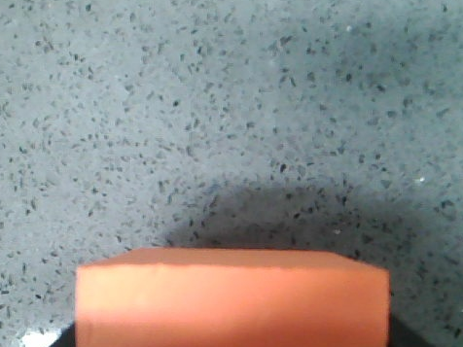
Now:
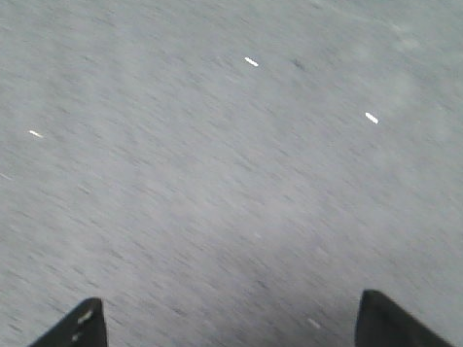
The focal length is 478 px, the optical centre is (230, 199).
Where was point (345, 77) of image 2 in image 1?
out of view
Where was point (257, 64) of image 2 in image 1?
out of view
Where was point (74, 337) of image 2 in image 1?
on the gripper
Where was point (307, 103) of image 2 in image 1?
out of view
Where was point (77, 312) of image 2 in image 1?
on the gripper
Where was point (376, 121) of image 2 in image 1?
out of view
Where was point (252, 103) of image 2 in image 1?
out of view
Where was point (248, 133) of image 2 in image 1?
out of view
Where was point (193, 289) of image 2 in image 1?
out of view
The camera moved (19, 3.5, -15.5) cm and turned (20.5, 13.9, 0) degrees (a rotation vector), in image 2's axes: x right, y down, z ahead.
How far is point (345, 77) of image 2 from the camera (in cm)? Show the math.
Same point in image 1: out of view, so can't triangulate
Depth ≈ 42.3 cm
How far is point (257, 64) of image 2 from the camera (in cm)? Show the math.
Same point in image 1: out of view, so can't triangulate
Depth ≈ 41.3 cm
